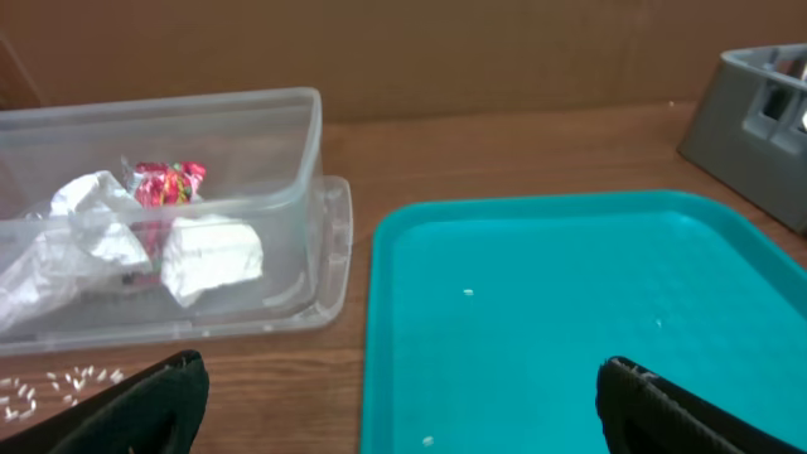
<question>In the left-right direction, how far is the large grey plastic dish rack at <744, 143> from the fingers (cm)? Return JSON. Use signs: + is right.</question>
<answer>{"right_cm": 31.5}</answer>
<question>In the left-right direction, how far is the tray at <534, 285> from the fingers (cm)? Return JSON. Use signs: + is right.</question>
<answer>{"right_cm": 9.5}</answer>
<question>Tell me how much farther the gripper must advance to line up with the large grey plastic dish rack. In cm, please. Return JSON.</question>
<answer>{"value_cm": 30.3}</answer>
